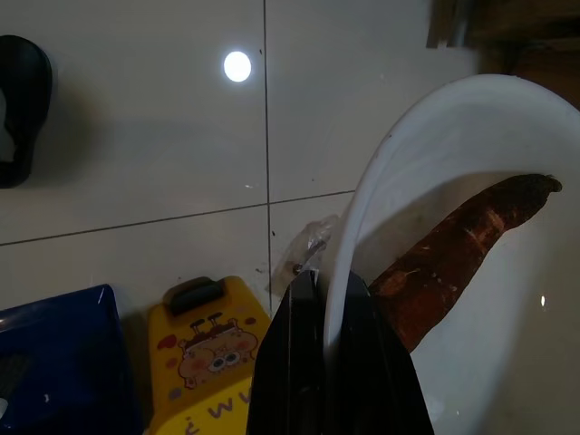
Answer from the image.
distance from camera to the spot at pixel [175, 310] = 64.1 centimeters
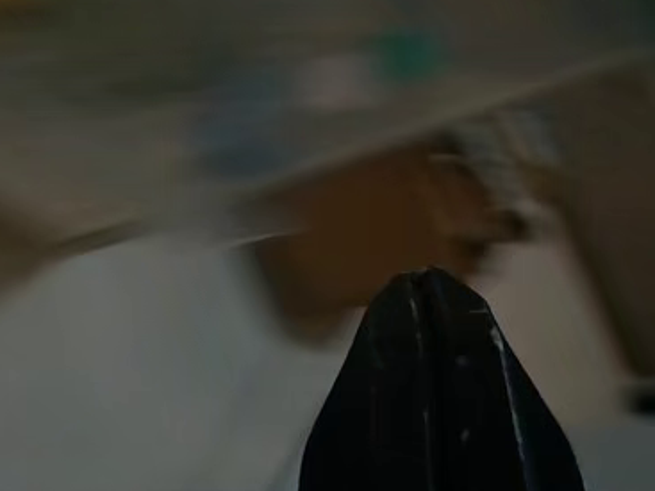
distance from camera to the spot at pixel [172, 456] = 92.4 centimeters
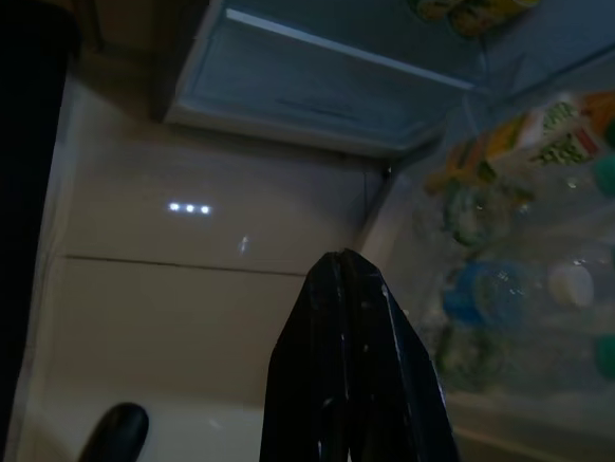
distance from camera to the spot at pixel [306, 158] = 84.6 centimeters
